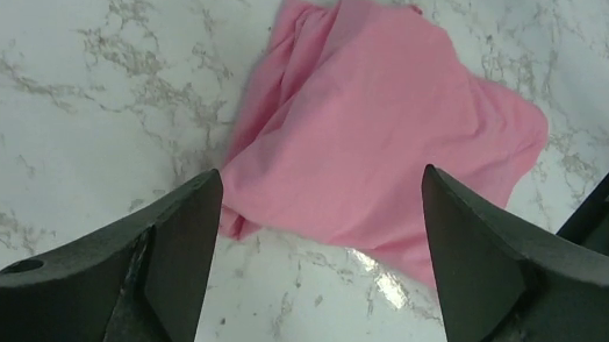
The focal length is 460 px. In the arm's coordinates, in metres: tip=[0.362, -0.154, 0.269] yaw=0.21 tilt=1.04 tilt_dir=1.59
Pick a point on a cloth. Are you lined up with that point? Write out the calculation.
Cloth: at (362, 97)
Where the gripper would land if it went straight down: (235, 180)
Offset right in the picture ≈ 0.106 m
Offset up in the picture ≈ 0.070 m
Picture right, in the arm's axes = (cos(yaw), sin(yaw)) = (cos(0.21), sin(0.21)) = (0.978, 0.208)
Picture up, in the arm's axes = (-sin(yaw), cos(yaw)) = (-0.208, 0.978)
Move = offset right × picture right + offset up × picture up = 0.106 × (0.978, 0.208) + 0.070 × (-0.208, 0.978) = (0.089, 0.091) m
Target = tip + move = (0.362, -0.154) + (0.089, 0.091) = (0.451, -0.063) m
Distance to move = √(0.089² + 0.091²) = 0.127 m
Lined up (within 0.02 m)? 0.127 ≥ 0.02, so no
